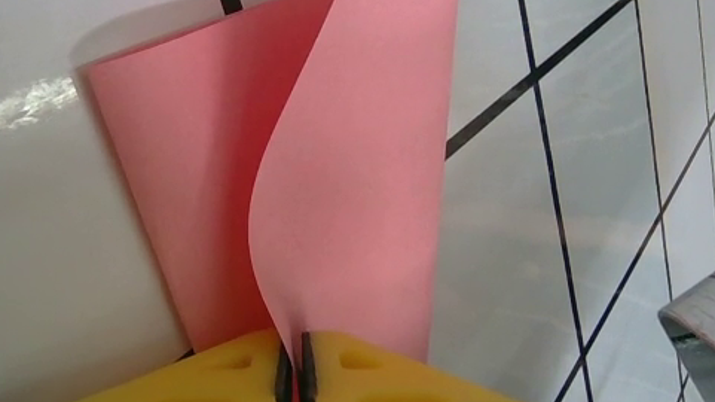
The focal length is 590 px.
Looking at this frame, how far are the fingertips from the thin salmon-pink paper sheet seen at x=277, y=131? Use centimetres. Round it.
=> 4cm
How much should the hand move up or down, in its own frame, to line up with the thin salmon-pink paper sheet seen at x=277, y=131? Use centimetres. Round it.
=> 3cm up
